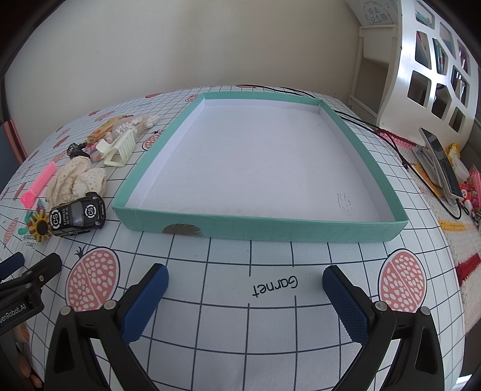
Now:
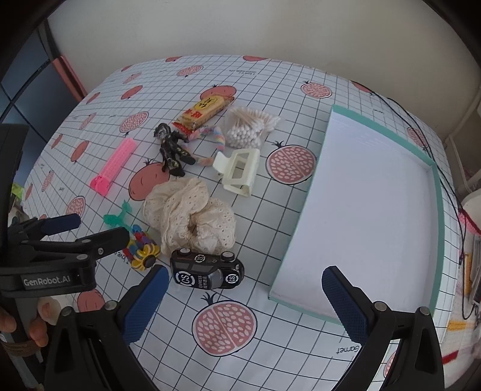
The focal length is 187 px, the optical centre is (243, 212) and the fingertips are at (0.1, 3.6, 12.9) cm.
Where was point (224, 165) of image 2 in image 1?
[105, 147]
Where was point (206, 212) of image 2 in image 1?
[83, 172]
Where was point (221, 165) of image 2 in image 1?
[102, 148]
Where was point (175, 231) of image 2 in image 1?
[60, 191]
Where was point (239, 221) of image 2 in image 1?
[113, 182]
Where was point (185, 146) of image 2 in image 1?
[87, 151]
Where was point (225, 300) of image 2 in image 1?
[92, 249]
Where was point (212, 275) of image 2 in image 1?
[73, 206]
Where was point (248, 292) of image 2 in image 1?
[113, 234]
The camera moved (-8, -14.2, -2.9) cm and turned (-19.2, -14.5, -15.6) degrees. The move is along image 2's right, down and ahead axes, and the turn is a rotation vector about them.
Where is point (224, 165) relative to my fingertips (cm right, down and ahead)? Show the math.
In image 1: (105, 147)
Lens distortion: too large to triangulate
Depth by eye: about 23.0 cm
Right of the camera: about -2.5 cm
Down from the camera: about -6.0 cm
From the fingertips = (right, down, depth) - fingertips = (-2.5, -6.0, 23.0) - (0.1, 3.6, 12.9) = (-2.6, -9.6, 10.1) cm
Between the fingers? no
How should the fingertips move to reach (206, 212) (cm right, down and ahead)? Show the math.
In image 1: (83, 172)
Lens distortion: too large to triangulate
Depth by eye: about 18.9 cm
Right of the camera = (x - centre x) * depth / focal length = (206 - 243) * 18.9 / 187 = -3.7 cm
Down from the camera = (y - centre y) * depth / focal length = (212 - 212) * 18.9 / 187 = 0.0 cm
From the fingertips = (right, down, depth) - fingertips = (-3.7, 0.0, 18.9) - (0.1, 3.6, 12.9) = (-3.8, -3.6, 6.0) cm
Between the fingers? no
